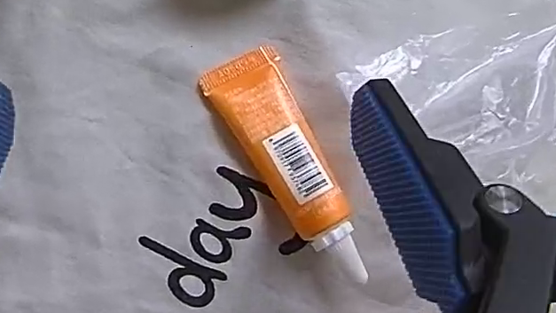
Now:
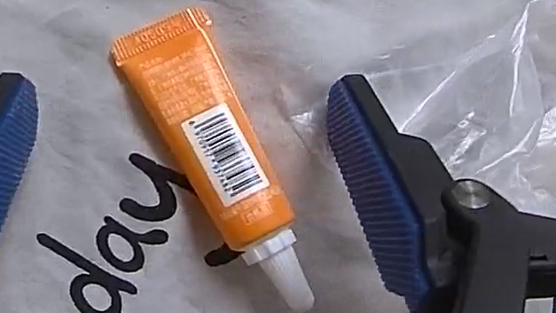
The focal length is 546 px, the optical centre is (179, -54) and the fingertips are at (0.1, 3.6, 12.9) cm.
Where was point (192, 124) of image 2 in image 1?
[271, 141]
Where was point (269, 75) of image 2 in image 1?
[328, 100]
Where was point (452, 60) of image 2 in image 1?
[475, 85]
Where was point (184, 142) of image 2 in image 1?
[264, 156]
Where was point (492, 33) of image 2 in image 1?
[511, 59]
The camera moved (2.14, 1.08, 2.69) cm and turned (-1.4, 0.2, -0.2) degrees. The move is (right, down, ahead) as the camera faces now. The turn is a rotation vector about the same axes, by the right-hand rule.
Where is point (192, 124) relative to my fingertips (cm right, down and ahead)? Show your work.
In image 1: (271, 141)
Lens distortion: noticeable, but triangulation still works here
Corrected for the turn = (271, 141) rotated by (1.4, -0.2, 0.2) degrees = (268, 126)
Shift in x = 268 - 192 = 76 px
Pixels from centre = 268 - 179 = 89 px
Depth = (focal length * move right - pixels from centre * move ahead) / shift = (546 * 2.14 - 89 * 2.69) / 76 = (1168.44 - 239.41) / 76 = 929.03 / 76 = 12.2 cm
Right of the camera = (x - centre x) * depth / focal length = (192 - 179) * 12.2 / 546 = 0.3 cm
Down from the camera = (y - centre y) * depth / focal length = (124 - (-54)) * 12.2 / 546 = 4.0 cm
Offset = (right, down, depth) - fingertips = (0.3, 4.0, 12.2) - (0.1, 3.6, 12.9) = (0.2, 0.4, -0.7) cm
Between the fingers? yes
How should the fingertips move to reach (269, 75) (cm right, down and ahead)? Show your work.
In image 1: (328, 100)
Lens distortion: too large to triangulate
Depth ~ 12.5 cm
Right of the camera = (x - centre x) * depth / focal length = (269 - 179) * 12.5 / 546 = 2.1 cm
Down from the camera = (y - centre y) * depth / focal length = (75 - (-54)) * 12.5 / 546 = 3.0 cm
Offset = (right, down, depth) - fingertips = (2.1, 3.0, 12.5) - (0.1, 3.6, 12.9) = (2.0, -0.6, -0.4) cm
Between the fingers? maybe
